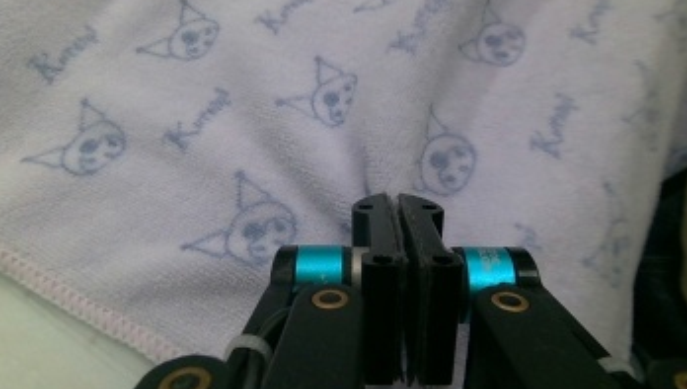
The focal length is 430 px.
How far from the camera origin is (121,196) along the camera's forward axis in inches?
4.29

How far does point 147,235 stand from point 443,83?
0.109m

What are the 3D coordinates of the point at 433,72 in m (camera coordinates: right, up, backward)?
(0.032, 0.043, -0.152)

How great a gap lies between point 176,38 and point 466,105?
104 mm

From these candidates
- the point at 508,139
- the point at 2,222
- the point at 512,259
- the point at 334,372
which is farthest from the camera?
the point at 508,139

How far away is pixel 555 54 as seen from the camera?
166 millimetres

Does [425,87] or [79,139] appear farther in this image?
[425,87]

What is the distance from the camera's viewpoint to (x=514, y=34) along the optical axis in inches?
6.73

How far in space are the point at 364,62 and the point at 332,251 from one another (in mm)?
92

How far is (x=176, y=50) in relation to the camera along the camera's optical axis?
148 millimetres

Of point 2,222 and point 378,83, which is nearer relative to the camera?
point 2,222

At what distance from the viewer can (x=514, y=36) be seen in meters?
0.171

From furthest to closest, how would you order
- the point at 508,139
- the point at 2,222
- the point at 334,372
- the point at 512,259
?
the point at 508,139
the point at 2,222
the point at 512,259
the point at 334,372

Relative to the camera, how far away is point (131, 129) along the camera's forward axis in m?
0.124

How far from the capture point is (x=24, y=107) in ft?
0.403

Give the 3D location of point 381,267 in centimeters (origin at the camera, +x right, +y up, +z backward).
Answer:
(0.7, -1.3, -7.7)

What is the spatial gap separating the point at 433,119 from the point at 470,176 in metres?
0.025

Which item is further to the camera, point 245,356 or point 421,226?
point 421,226

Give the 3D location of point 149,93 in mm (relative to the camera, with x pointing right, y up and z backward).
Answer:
(-60, 31, -135)

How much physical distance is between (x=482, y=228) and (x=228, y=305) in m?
0.070

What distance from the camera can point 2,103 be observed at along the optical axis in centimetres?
12.2

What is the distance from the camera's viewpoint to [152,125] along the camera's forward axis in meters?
0.127

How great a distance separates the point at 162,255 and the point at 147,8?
0.103 metres
